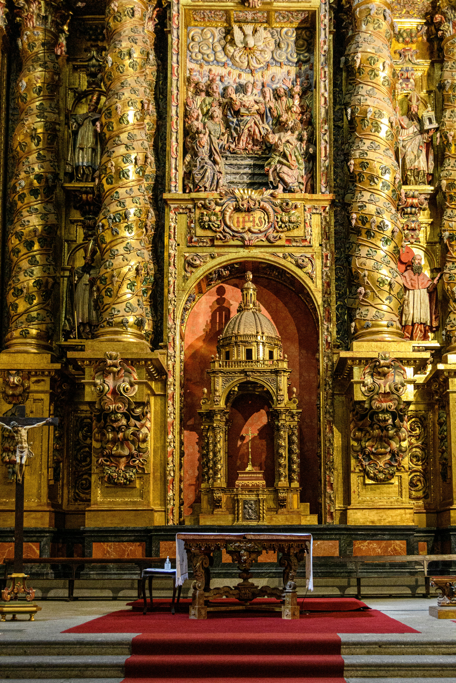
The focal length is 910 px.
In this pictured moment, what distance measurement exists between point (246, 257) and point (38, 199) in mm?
3998

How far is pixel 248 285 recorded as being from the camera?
1666 centimetres

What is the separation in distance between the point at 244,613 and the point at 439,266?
8.55m

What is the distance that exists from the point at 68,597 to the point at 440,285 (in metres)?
8.63

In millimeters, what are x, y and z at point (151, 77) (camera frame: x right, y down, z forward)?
(-1444, -4988, 17266)

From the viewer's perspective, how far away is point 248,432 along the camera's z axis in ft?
53.4

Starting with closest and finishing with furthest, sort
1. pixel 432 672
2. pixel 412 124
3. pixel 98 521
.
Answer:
pixel 432 672 < pixel 98 521 < pixel 412 124

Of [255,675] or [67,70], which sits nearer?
[255,675]

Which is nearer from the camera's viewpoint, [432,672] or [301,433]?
[432,672]

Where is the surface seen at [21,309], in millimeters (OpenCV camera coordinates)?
(-3749, -581, 16594)

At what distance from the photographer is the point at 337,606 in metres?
12.1

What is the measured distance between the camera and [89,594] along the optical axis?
48.3ft

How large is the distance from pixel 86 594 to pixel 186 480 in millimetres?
2767

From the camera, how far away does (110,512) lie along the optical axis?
1508cm

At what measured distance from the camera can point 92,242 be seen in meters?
17.2

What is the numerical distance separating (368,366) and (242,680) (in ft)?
26.1

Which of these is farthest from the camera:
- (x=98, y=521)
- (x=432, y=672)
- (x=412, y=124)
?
(x=412, y=124)

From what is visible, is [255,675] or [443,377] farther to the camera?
[443,377]

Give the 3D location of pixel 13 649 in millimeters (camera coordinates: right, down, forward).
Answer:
(-2022, 2902, 8602)

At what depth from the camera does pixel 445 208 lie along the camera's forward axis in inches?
674

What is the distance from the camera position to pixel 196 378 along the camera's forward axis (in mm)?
16922

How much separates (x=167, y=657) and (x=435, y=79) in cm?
1346

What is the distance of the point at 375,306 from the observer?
15977mm
